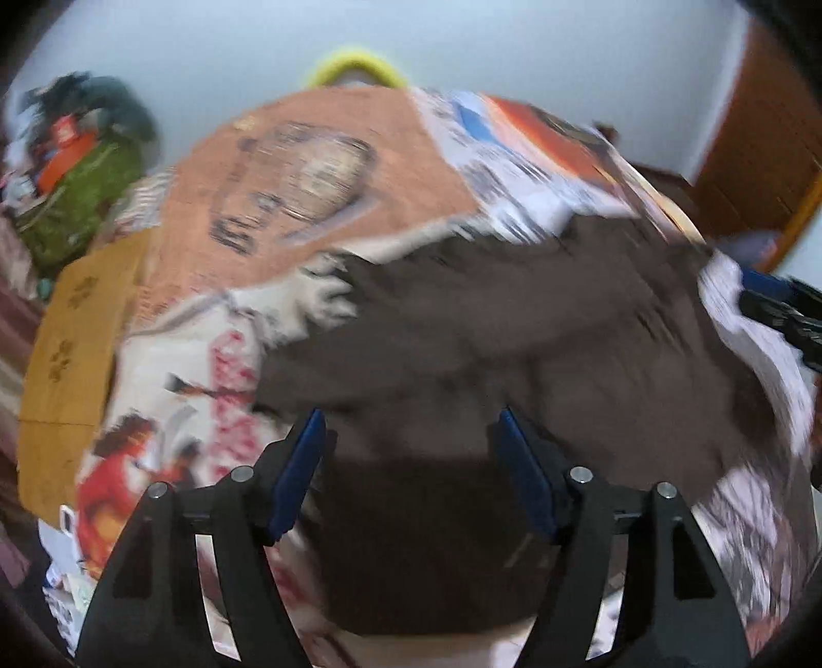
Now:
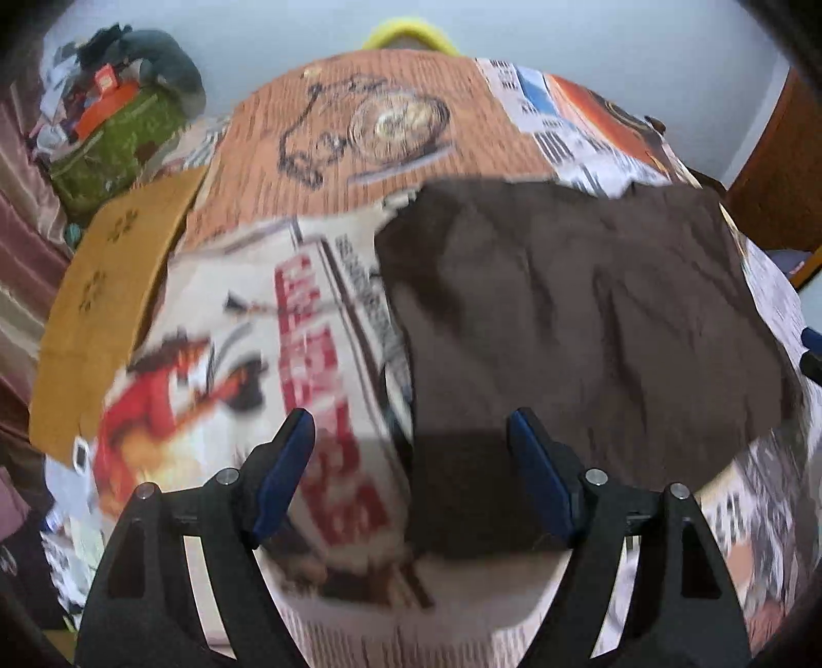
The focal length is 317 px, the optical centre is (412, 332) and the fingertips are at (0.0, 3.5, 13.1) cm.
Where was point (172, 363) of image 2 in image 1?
[127, 446]
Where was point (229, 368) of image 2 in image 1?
[173, 452]
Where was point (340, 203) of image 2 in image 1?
[270, 270]
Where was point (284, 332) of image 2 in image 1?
[219, 414]
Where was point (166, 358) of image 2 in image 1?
[122, 441]
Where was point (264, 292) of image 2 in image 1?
[201, 372]
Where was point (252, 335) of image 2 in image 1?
[191, 418]
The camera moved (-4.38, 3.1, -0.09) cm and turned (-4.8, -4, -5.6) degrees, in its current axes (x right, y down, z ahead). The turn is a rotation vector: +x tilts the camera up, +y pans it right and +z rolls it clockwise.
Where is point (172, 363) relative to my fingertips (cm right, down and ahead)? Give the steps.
In image 1: (127, 446)
Lens distortion: too large to triangulate
Estimated depth ≈ 18.5 cm
Right of the camera ≈ -17.8 cm
Down from the camera ≈ 2.3 cm
From the fingertips = (right, down, depth) − fingertips = (-17.8, 2.3, 18.5) − (0.0, 3.5, 13.1) = (-17.8, -1.2, 5.4) cm
Would closing now pinch that exact spot? no
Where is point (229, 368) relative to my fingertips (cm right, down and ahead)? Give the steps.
In image 1: (173, 452)
Lens distortion: too large to triangulate
Estimated depth ≈ 18.6 cm
Right of the camera ≈ -12.3 cm
Down from the camera ≈ 2.4 cm
From the fingertips = (right, down, depth) − fingertips = (-12.3, 2.4, 18.6) − (0.0, 3.5, 13.1) = (-12.3, -1.1, 5.5) cm
Would closing now pinch that exact spot? no
